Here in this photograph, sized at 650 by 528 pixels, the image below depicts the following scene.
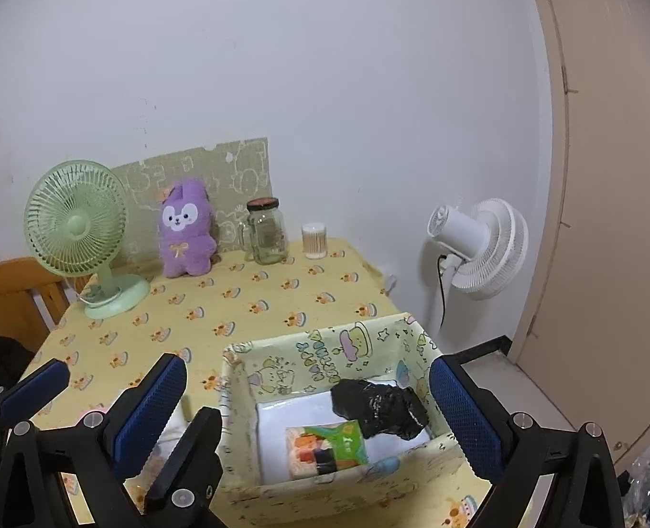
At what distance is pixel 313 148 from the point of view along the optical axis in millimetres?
697

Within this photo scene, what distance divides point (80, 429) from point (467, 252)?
80.0 centimetres

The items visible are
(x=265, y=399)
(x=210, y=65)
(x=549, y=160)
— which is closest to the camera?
(x=265, y=399)

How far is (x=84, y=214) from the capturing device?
37.1 centimetres

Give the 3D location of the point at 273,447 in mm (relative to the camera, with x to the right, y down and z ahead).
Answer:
(-50, 184, 252)

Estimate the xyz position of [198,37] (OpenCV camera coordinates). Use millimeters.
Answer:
(-290, -548, 503)

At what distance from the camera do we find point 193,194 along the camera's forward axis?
0.621 metres

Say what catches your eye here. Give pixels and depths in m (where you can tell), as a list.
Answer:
- colourful tissue pack [329,451]: 0.223 m
- cotton-swab tub [314,241]: 0.662 m
- white fan [482,250]: 0.697 m
- green desk fan [75,231]: 0.364 m
- purple plush bunny [185,236]: 0.598 m
- glass jar [266,236]

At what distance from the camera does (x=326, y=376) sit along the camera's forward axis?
301 mm

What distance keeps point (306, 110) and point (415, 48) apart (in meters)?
0.373

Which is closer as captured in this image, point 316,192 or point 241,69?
point 241,69

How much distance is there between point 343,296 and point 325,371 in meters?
0.236

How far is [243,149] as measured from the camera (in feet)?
2.154

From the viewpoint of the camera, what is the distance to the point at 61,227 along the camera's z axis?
34.9 cm

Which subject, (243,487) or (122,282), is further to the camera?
(122,282)

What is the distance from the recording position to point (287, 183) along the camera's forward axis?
717 mm

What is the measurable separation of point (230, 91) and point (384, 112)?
395 millimetres

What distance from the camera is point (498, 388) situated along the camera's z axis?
3.591 feet
